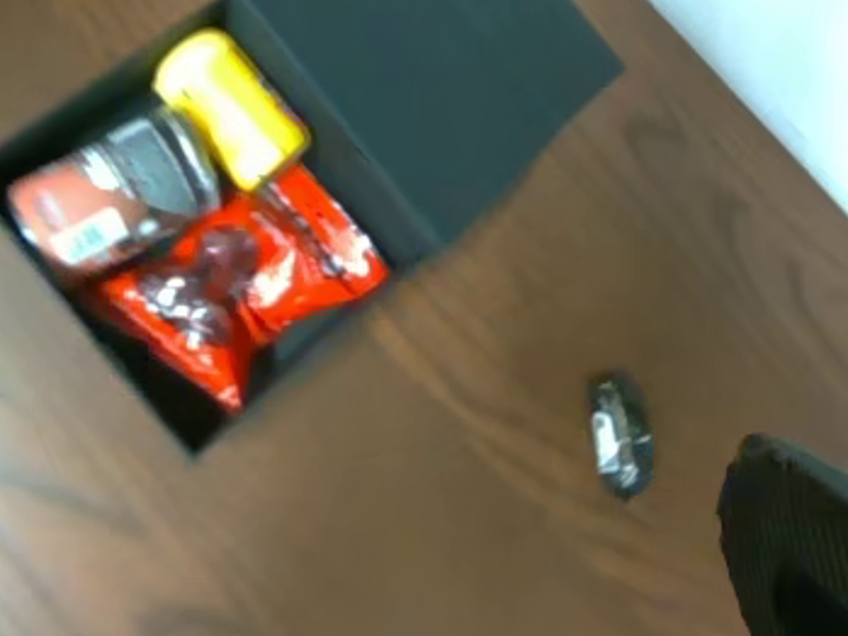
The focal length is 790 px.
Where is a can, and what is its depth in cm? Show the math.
Location: (125, 190)
Edge pixels: (32, 243), (206, 146)
Apparent size = √((206 - 32)² + (243 - 146)²) = 199 px
Real size ≈ 10.6 cm
Distance = focal length × real size / apparent size = 790 × 10.6 / 199 = 42.1 cm
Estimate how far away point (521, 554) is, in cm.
51.8
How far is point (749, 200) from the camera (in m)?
0.606
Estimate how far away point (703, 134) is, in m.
0.606
